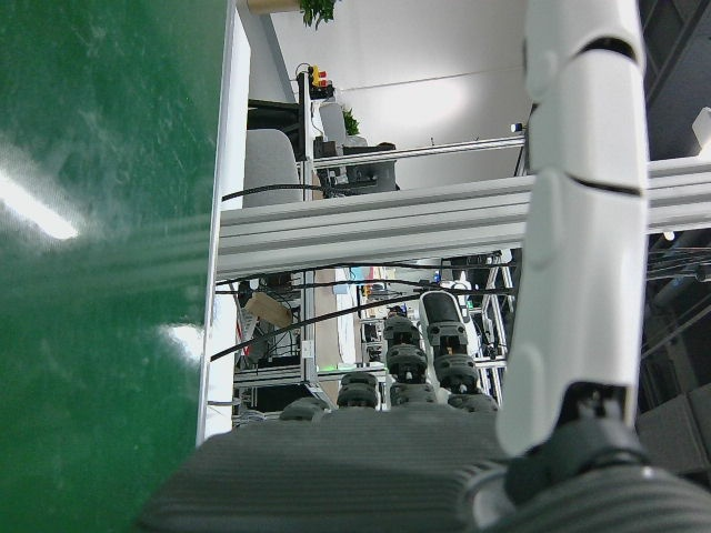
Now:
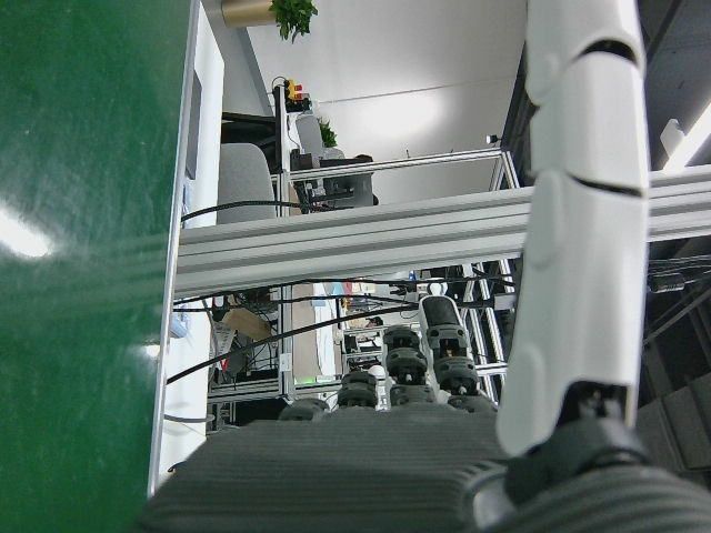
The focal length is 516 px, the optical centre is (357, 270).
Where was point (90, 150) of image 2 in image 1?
[138, 128]
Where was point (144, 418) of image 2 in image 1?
[188, 398]
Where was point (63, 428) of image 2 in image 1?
[116, 404]
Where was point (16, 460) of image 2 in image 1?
[73, 435]
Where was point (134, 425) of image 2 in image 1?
[179, 405]
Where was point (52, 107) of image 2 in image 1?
[104, 83]
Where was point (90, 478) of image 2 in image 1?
[140, 455]
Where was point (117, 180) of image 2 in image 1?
[162, 159]
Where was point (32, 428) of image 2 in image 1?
[88, 403]
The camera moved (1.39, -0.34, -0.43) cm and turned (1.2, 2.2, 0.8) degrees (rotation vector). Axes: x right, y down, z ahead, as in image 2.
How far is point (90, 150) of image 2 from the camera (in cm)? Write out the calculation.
In image 1: (138, 128)
Lens distortion: small
Without the rotation = (138, 128) rotated by (-1.2, -2.2, -0.8) degrees = (114, 140)
Parallax in x = 114 - 90 = 24 px
Pixels from centre = 114 - 357 = -243 px
Depth = (focal length · move right - pixels from centre · move ahead) / parallax = (516 · 1.39 - (-243) · (-0.43)) / 24 = (717.24 - 104.49) / 24 = 612.75 / 24 = 25.5 cm
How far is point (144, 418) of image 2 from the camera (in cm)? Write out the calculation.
In image 1: (188, 398)
Lens distortion: small
Without the rotation = (188, 398) rotated by (-1.2, -2.2, -0.8) degrees = (167, 414)
Parallax in x = 167 - 144 = 23 px
Pixels from centre = 167 - 357 = -190 px
Depth = (focal length · move right - pixels from centre · move ahead) / parallax = (516 · 1.39 - (-190) · (-0.43)) / 23 = (717.24 - 81.7) / 23 = 635.54 / 23 = 27.6 cm
